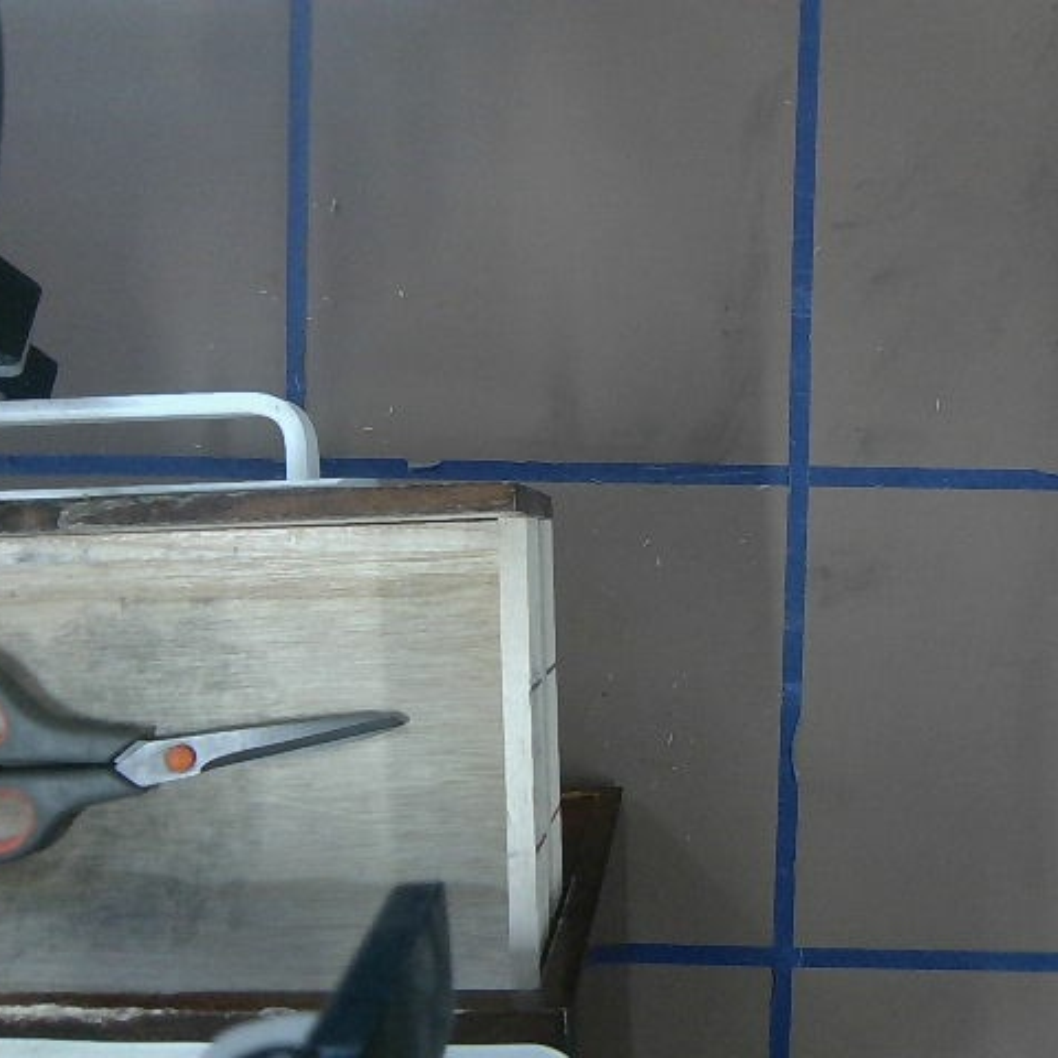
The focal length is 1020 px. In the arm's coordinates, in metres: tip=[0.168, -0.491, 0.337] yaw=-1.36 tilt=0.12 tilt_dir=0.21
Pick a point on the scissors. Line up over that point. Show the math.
Scissors: pixel (42, 761)
Spot straight below the gripper: (709, 657)
Offset right in the image ≈ -0.248 m
Offset up in the image ≈ -0.017 m
Image right, in the arm's axes = (cos(yaw), sin(yaw)) = (cos(-1.36), sin(-1.36)) = (0.209, -0.978)
Image up, in the arm's axes = (-sin(yaw), cos(yaw)) = (0.978, 0.209)
Move = offset right × image right + offset up × image up = -0.248 × (0.209, -0.978) + (-0.017) × (0.978, 0.209) = (-0.068, 0.239) m
Target = tip + move = (0.168, -0.491) + (-0.068, 0.239) = (0.100, -0.252) m
Distance to move = √((-0.068)² + 0.239²) = 0.248 m
Already lined up (within 0.02 m)? 0.248 ≥ 0.02, so no
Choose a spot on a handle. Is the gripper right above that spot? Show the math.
Handle: pixel (23, 810)
Spot straight below the gripper: (709, 657)
Offset right in the image ≈ -0.251 m
Offset up in the image ≈ -0.033 m
Image right, in the arm's axes = (cos(yaw), sin(yaw)) = (cos(-1.36), sin(-1.36)) = (0.209, -0.978)
Image up, in the arm's axes = (-sin(yaw), cos(yaw)) = (0.978, 0.209)
Move = offset right × image right + offset up × image up = -0.251 × (0.209, -0.978) + (-0.033) × (0.978, 0.209) = (-0.085, 0.239) m
Target = tip + move = (0.168, -0.491) + (-0.085, 0.239) = (0.083, -0.252) m
Distance to move = √((-0.085)² + 0.239²) = 0.254 m
Lined up (within 0.02 m)? 0.254 ≥ 0.02, so no
